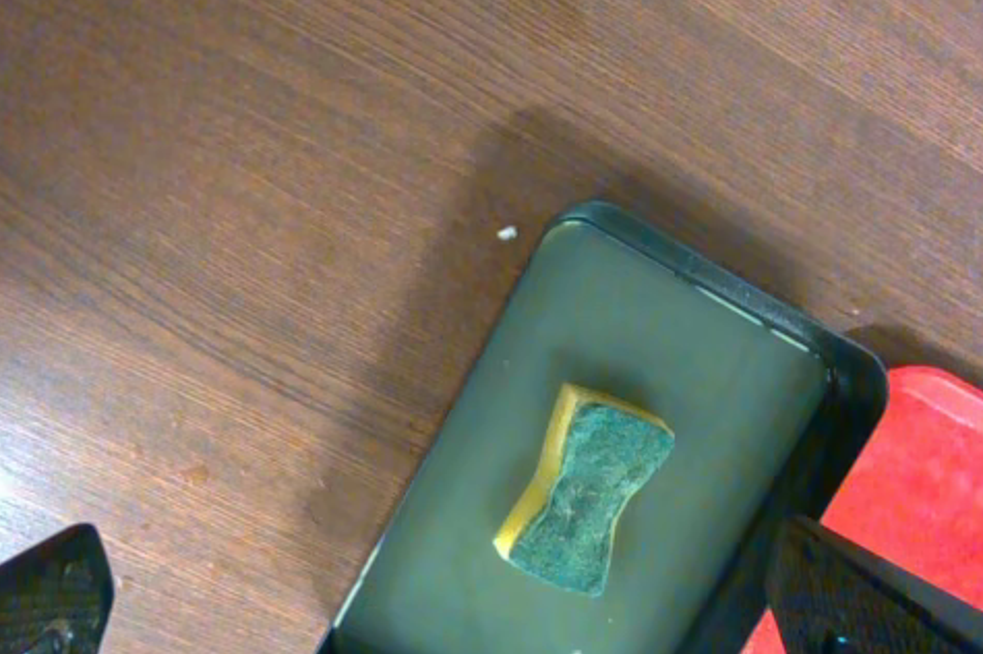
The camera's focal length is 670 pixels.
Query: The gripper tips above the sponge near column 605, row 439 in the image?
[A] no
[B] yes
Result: [A] no
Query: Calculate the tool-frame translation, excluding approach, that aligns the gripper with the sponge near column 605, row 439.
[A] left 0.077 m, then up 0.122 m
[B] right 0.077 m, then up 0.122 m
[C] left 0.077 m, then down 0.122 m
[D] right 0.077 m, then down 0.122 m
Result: [D] right 0.077 m, then down 0.122 m
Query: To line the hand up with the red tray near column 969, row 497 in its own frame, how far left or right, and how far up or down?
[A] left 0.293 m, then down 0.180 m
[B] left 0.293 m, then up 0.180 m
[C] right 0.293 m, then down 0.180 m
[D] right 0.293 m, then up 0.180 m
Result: [C] right 0.293 m, then down 0.180 m
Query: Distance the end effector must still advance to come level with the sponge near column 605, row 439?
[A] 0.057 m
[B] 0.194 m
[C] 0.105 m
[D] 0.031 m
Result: [B] 0.194 m
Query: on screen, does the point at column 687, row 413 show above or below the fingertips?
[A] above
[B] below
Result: [A] above
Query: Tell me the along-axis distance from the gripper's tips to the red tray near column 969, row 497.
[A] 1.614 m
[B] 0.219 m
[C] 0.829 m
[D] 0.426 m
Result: [B] 0.219 m
